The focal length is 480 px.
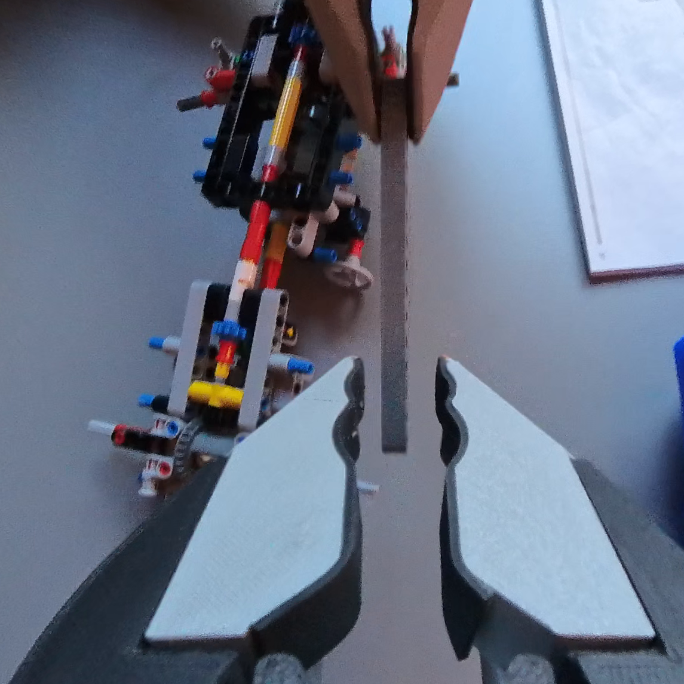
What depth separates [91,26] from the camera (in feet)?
1.091

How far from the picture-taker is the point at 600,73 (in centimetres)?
25.4

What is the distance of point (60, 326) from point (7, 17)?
0.209m

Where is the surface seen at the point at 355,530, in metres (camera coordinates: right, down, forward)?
(0.003, 0.032, 0.077)

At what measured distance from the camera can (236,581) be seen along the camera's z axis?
68mm

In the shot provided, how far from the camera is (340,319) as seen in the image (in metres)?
0.237

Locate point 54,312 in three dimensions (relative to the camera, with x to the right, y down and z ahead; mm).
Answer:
(-142, -11, 268)

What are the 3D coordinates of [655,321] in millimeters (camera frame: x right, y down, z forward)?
(143, -8, 206)

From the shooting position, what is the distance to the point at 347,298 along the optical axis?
240 mm

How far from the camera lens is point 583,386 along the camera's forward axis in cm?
20.3

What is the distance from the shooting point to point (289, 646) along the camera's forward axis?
6.3cm

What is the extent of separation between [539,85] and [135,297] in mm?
235

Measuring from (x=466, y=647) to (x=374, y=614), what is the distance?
13.3 centimetres

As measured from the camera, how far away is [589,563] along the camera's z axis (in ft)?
0.213

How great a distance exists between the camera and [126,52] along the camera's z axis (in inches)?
12.63
